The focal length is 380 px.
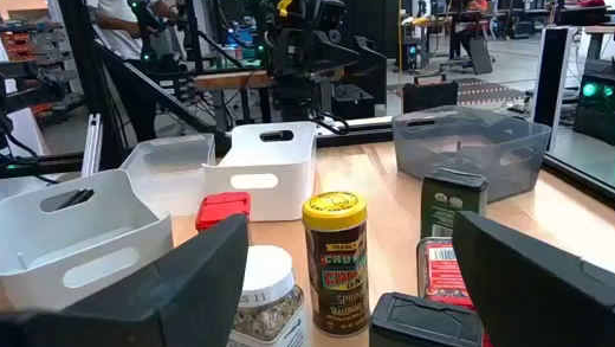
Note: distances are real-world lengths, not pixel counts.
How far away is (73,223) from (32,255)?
0.178 feet

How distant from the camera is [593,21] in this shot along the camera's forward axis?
3.027m

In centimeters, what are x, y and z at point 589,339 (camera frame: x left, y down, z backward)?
(-4.5, 2.6, -6.1)

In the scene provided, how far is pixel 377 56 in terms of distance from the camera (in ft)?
1.873

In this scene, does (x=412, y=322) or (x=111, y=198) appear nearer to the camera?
(x=412, y=322)

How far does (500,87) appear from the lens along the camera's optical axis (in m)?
3.842

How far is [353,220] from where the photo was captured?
0.275 meters

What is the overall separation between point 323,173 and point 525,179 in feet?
0.971

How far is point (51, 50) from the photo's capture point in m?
4.578

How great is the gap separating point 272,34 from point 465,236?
63.2 centimetres

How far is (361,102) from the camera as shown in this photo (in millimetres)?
2323

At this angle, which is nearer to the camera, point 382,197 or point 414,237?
point 414,237

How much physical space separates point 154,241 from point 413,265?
250 millimetres

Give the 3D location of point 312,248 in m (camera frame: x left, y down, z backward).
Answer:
(-0.004, 0.056, -0.291)

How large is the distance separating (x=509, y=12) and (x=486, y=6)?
275 millimetres

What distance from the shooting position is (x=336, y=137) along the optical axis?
0.776m

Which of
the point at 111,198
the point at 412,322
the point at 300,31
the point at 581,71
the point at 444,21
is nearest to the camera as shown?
the point at 412,322

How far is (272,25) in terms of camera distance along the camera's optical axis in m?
0.656

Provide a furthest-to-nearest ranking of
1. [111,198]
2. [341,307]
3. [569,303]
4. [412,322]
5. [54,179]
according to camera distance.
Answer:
[54,179], [111,198], [341,307], [412,322], [569,303]

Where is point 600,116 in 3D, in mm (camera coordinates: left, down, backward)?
(-2457, -476, -3171)

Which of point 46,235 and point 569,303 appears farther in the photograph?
point 46,235

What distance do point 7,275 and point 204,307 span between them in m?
0.291

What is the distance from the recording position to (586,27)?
2910 mm
